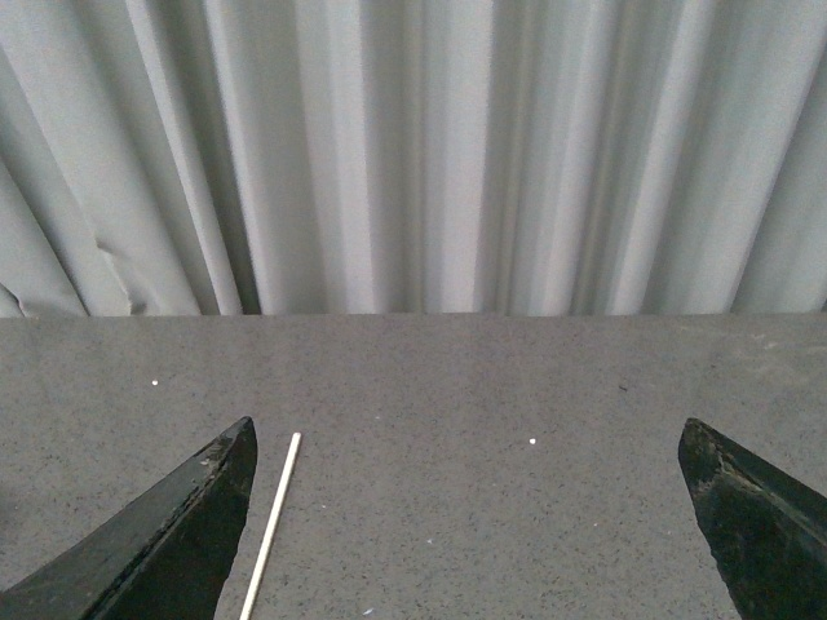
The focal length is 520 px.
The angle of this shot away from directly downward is 60°.
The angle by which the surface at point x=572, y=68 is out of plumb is 2°.
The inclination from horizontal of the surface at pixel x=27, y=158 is 84°.
